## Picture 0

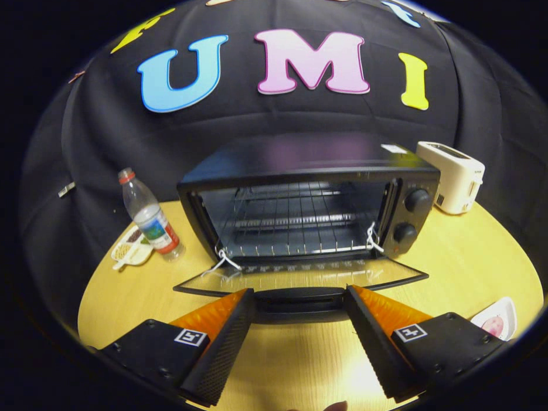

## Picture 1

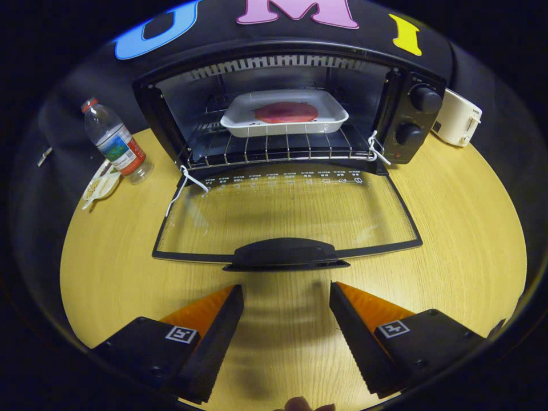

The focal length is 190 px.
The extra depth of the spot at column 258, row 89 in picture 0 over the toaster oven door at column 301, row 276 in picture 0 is 19.5 cm.
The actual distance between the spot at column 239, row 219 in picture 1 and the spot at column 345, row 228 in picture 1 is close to 12.2 cm.
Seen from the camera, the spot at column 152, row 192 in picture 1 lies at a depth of 27.5 cm.
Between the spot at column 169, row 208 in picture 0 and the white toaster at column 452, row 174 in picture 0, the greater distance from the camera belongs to the spot at column 169, row 208 in picture 0.
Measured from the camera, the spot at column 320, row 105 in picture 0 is 52.3 cm away.
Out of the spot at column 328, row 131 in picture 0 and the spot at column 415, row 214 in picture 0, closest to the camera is the spot at column 415, row 214 in picture 0.
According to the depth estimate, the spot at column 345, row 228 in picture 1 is 19.8 cm from the camera.
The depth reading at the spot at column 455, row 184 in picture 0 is 31.3 cm.
